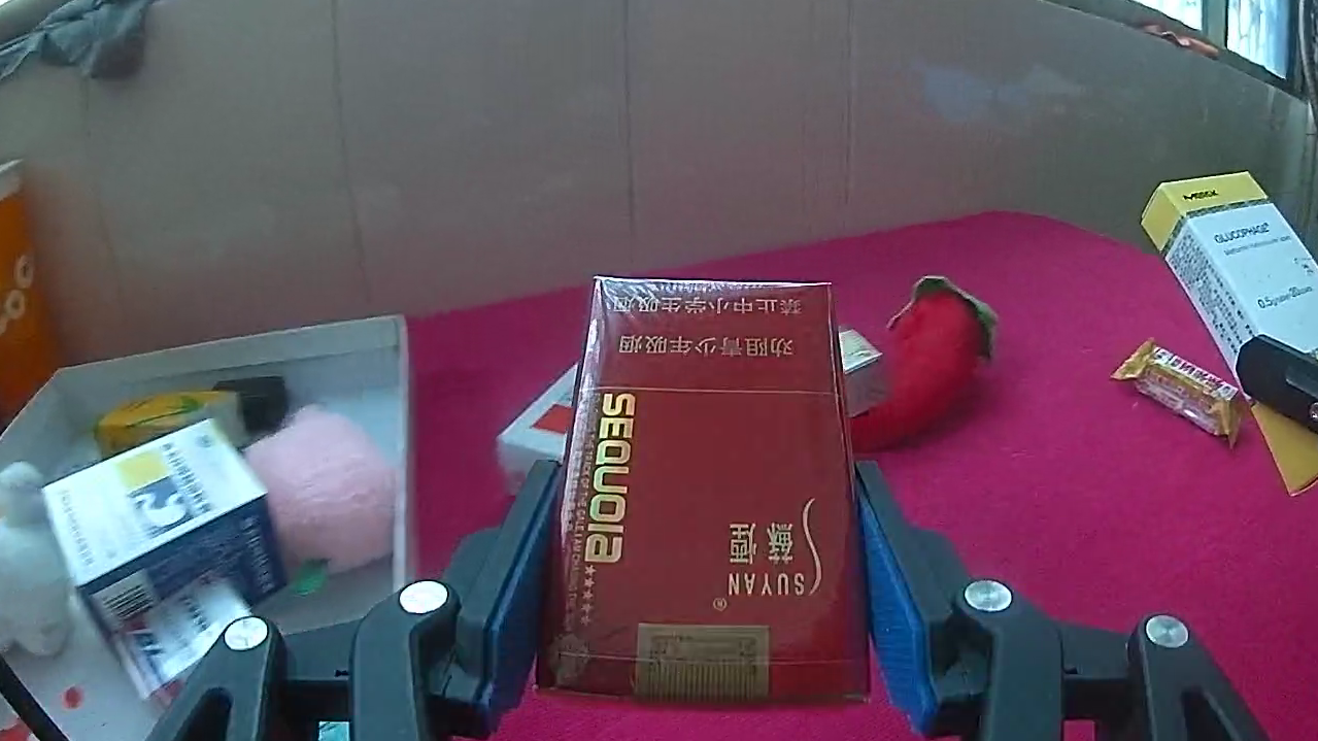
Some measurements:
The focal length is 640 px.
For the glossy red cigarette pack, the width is 4.9 cm.
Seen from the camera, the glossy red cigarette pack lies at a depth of 9.6 cm.
